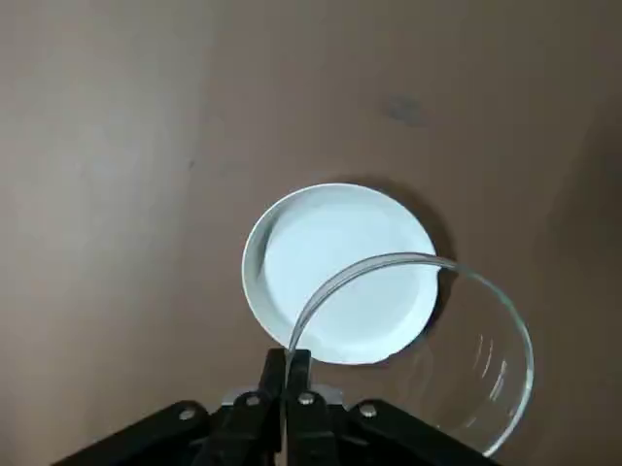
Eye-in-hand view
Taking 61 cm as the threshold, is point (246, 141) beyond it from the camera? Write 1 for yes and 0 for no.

0

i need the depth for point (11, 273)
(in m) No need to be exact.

Roughly 0.43 m from the viewpoint.

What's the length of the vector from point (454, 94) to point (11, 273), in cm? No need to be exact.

About 51 cm apart.

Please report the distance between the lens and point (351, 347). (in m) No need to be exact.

It's 0.38 m away.

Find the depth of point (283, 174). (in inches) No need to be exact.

Depth: 14 in.

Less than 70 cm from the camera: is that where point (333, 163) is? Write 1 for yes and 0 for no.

1

